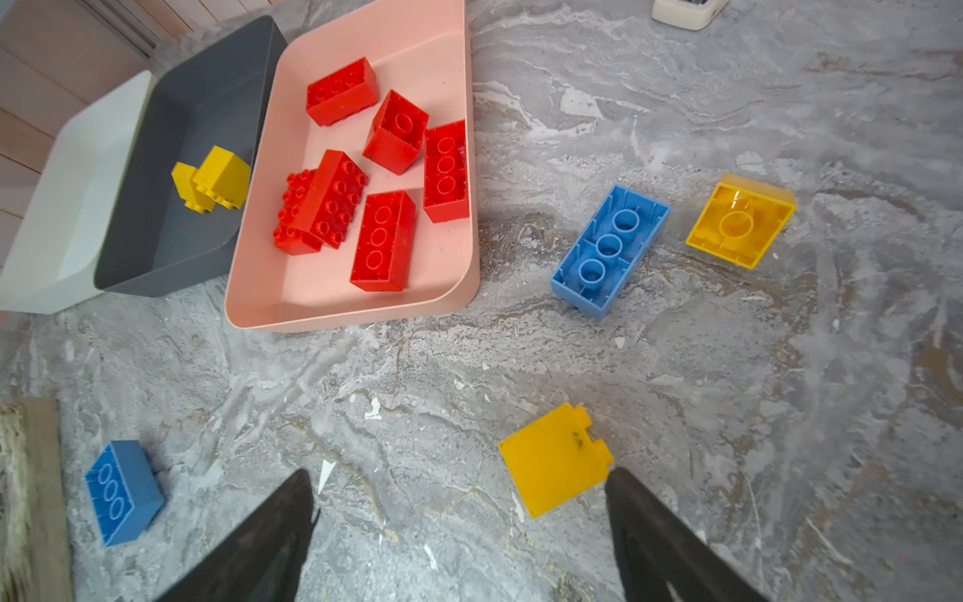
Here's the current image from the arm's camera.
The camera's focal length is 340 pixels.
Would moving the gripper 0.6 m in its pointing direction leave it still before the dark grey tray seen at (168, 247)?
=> no
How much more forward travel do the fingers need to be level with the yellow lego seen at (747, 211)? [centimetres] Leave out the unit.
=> 9.8
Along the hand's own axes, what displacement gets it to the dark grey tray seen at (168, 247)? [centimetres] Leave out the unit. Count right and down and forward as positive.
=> -30.3, 3.1, 28.2
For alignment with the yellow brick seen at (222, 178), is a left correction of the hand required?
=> yes
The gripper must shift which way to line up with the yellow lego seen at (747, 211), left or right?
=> right
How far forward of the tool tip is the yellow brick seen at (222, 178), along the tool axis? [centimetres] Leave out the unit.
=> 26.1
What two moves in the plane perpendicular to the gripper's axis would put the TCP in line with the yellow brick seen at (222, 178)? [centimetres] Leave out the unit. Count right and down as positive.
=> -21.2, -3.8
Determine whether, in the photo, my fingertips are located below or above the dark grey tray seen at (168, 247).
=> below
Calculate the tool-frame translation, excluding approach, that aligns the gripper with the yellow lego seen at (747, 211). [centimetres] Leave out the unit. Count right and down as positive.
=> 14.2, -4.8
